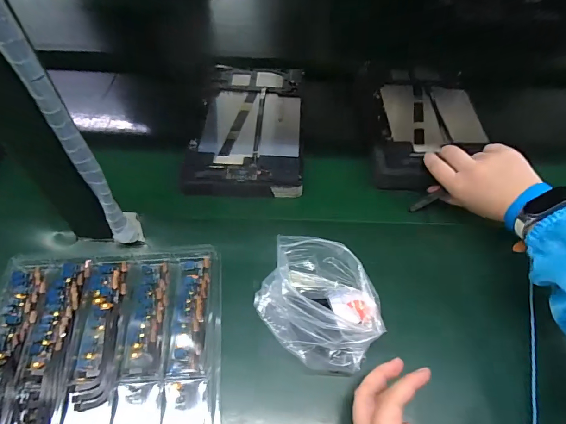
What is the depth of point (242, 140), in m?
0.486
